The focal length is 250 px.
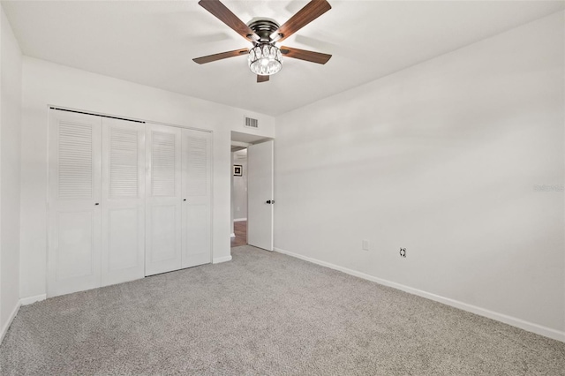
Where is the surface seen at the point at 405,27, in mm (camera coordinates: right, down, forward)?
(1034, -1345, 2131)

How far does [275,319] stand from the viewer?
224 cm

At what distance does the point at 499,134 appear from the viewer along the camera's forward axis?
223cm

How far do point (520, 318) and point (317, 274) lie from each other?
1999mm

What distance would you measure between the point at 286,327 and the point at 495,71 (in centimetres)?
289

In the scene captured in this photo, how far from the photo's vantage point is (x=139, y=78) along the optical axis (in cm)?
309

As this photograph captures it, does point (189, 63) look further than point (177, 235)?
No

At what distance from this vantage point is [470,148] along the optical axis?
2387 millimetres

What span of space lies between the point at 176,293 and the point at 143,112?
2277mm

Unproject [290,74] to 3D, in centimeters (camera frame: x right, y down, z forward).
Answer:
(9, -132, 296)

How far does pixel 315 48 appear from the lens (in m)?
2.45

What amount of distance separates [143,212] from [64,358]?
1.82 metres

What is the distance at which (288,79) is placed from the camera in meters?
3.11

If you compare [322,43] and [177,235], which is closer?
[322,43]

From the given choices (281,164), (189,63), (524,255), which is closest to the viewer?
(524,255)

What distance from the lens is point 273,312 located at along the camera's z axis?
2.37 metres

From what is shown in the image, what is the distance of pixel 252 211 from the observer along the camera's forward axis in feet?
16.8

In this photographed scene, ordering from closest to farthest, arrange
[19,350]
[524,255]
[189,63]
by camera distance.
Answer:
1. [19,350]
2. [524,255]
3. [189,63]

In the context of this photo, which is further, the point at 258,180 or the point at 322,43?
the point at 258,180

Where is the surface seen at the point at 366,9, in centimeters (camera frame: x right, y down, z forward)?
(63, -134, 191)

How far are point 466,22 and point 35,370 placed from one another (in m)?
3.97

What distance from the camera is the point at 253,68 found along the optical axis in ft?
6.75

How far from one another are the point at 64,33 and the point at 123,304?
2.54 m
